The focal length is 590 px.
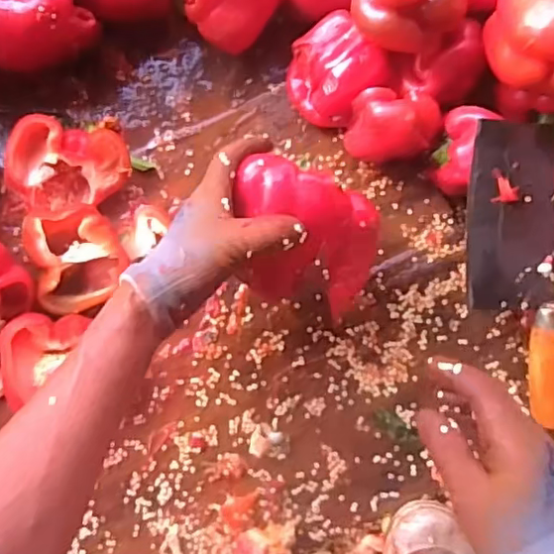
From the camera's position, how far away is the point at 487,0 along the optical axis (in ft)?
1.55

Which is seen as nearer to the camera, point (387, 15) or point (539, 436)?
point (539, 436)

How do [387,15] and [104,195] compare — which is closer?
[387,15]

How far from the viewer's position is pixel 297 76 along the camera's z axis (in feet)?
1.73

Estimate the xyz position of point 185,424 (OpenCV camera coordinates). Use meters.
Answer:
(-0.083, 0.126, 0.534)

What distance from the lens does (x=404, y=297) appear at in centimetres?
54.3

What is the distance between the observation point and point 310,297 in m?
0.54

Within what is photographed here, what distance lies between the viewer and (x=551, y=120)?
0.54 metres

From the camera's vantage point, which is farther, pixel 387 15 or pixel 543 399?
pixel 543 399

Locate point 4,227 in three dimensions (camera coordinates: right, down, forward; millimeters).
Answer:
(-260, -50, 537)

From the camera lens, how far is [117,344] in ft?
1.18

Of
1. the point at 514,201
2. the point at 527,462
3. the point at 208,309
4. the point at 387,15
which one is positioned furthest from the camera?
the point at 208,309

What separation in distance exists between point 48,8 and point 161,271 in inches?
9.96

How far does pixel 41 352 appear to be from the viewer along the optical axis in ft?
1.56

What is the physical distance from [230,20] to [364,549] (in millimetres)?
471

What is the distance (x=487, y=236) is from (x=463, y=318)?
9.1cm

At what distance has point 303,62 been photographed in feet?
1.68

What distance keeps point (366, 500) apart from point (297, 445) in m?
0.07

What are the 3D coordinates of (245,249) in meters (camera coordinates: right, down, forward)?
(-0.022, -0.021, 0.386)

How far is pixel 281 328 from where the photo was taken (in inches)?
21.26

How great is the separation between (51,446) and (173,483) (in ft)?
0.74

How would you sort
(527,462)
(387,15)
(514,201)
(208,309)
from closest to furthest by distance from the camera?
(527,462) → (387,15) → (514,201) → (208,309)

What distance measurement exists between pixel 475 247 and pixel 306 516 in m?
0.27
